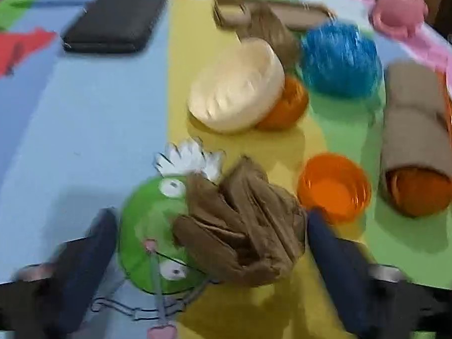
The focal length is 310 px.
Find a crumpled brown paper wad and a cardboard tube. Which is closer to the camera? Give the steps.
Crumpled brown paper wad: at (240, 231), depth ≈ 10.2 cm
Cardboard tube: at (415, 121), depth ≈ 15.8 cm
Compare the depths: 10.2 < 15.8
Closer to the camera: crumpled brown paper wad
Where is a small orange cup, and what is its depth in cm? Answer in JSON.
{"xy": [334, 194], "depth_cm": 15.7}
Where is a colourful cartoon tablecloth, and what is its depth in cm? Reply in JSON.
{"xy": [10, 141], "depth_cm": 16.8}
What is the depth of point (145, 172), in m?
0.161
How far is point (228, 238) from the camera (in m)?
0.102
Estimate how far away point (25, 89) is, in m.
0.207
